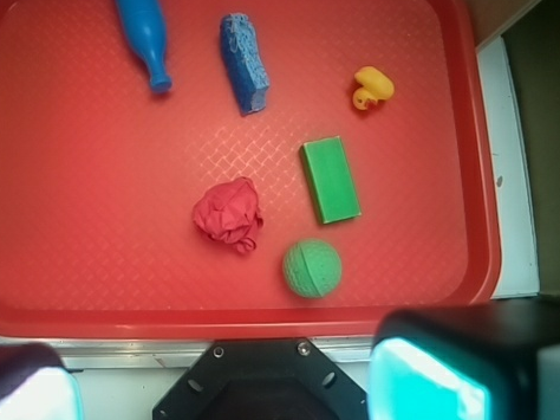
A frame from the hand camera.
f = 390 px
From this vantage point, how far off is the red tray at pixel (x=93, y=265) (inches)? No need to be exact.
That's 11 inches.

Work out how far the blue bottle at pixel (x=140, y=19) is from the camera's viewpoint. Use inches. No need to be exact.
The depth is 11 inches.

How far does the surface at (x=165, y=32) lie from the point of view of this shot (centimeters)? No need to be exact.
It's 29 centimeters away.

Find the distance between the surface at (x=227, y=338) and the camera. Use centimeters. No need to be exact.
Roughly 27 centimeters.

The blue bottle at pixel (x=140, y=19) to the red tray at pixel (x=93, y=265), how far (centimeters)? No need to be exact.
Straight line: 19 centimeters.

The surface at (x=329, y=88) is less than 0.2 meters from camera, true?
No.

